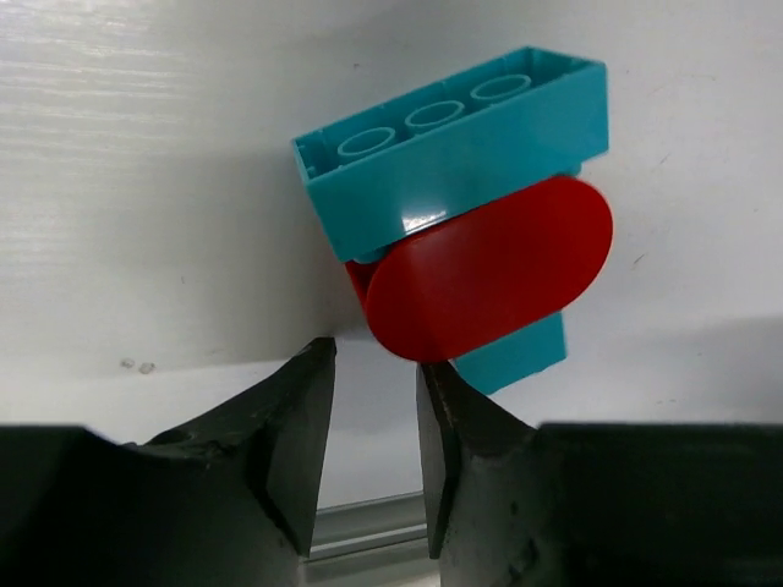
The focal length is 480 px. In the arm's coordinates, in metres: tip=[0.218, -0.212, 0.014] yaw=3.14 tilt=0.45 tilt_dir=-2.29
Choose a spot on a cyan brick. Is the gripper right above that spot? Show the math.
Cyan brick: pixel (523, 352)
Spot straight below the gripper: (367, 341)
Offset right in the picture ≈ 0.036 m
Offset up in the picture ≈ 0.010 m (as if seen from straight overhead; perspective puts the point's pixel below the landing spot)
Picture right, in the arm's axes = (cos(yaw), sin(yaw)) = (cos(3.14), sin(3.14)) = (-1.000, 0.002)
Picture up, in the arm's axes = (-sin(yaw), cos(yaw)) = (-0.002, -1.000)
Move = offset right × picture right + offset up × picture up = 0.036 × (-1.000, 0.002) + 0.010 × (-0.002, -1.000) = (-0.036, -0.010) m
Goal = tip + move = (0.218, -0.212) + (-0.036, -0.010) = (0.182, -0.222) m
Length of the move = √((-0.036)² + (-0.010)²) = 0.037 m
Lined up (within 0.02 m)? 0.037 ≥ 0.02, so no
